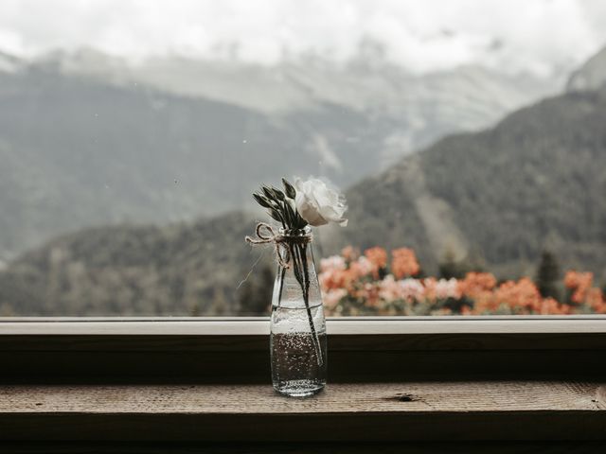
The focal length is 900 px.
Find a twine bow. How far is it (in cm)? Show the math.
Pixel: (271, 239)
Opposite edges: (257, 227), (290, 265)
Span in pixels = √((290 - 257)² + (265 - 227)²) = 50 px
Physical span ≈ 5.5 cm
Depth = focal length × physical span / span in pixels = 900 × 5.5 / 50 = 99.0 cm
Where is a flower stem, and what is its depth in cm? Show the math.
Pixel: (307, 296)
Opposite edges: (297, 244), (319, 365)
Span in pixels = √((319 - 297)² + (365 - 244)²) = 123 px
Physical span ≈ 13.4 cm
Depth = focal length × physical span / span in pixels = 900 × 13.4 / 123 = 98.0 cm
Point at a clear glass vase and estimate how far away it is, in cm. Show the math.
Pixel: (297, 320)
Opposite edges: (295, 231), (299, 395)
Span in pixels = √((299 - 295)² + (395 - 231)²) = 164 px
Physical span ≈ 18.0 cm
Depth = focal length × physical span / span in pixels = 900 × 18.0 / 164 = 98.8 cm
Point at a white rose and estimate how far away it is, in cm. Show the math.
Pixel: (319, 202)
Opposite edges: (294, 185), (347, 222)
Span in pixels = √((347 - 294)² + (222 - 185)²) = 65 px
Physical span ≈ 6.7 cm
Depth = focal length × physical span / span in pixels = 900 × 6.7 / 65 = 92.8 cm
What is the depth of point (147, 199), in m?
1.325
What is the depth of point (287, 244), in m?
0.985
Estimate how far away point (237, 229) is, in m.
1.309
